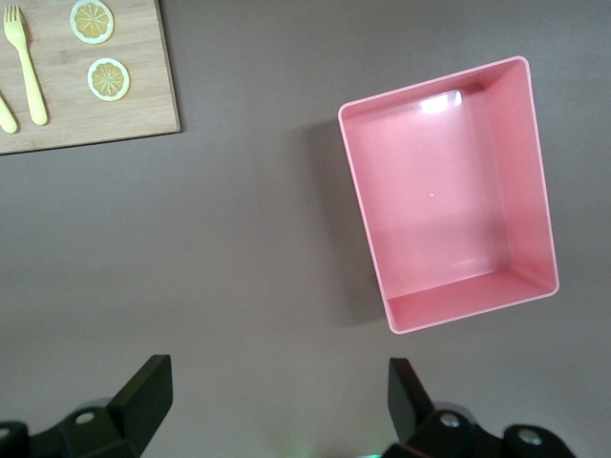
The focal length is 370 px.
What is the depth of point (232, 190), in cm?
57.4
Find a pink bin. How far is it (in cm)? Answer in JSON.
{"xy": [444, 152], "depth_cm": 56.4}
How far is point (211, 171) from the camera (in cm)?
56.8
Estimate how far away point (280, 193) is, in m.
0.575
